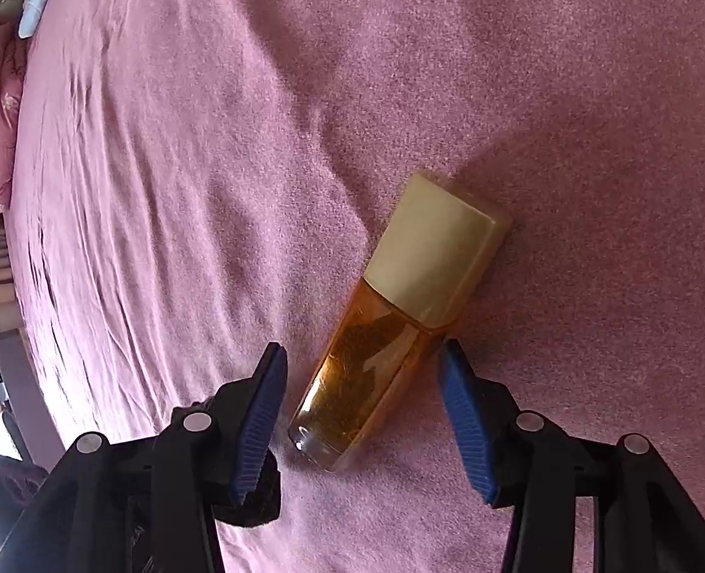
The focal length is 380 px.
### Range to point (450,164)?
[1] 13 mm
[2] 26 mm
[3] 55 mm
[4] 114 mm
4

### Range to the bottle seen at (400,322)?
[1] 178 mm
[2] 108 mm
2

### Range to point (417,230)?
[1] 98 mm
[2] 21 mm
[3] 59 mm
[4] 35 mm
1

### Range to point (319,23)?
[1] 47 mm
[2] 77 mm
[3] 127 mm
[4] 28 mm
3

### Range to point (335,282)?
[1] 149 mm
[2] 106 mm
1

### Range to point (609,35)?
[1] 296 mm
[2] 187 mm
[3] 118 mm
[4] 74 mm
4

